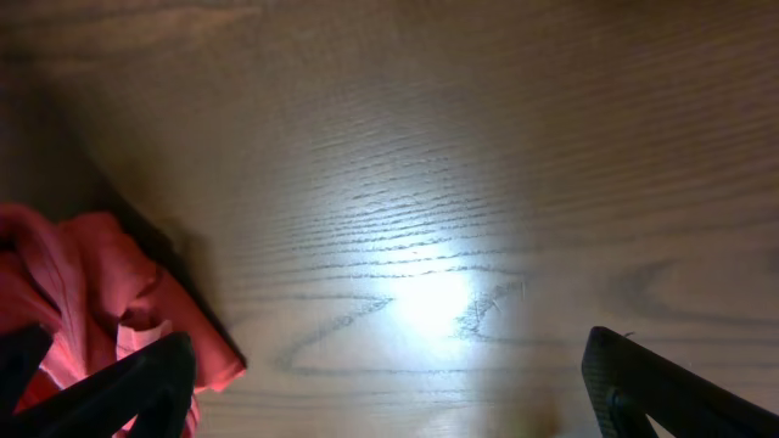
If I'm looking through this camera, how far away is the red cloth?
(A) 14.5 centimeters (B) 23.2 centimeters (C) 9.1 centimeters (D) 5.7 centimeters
(B)
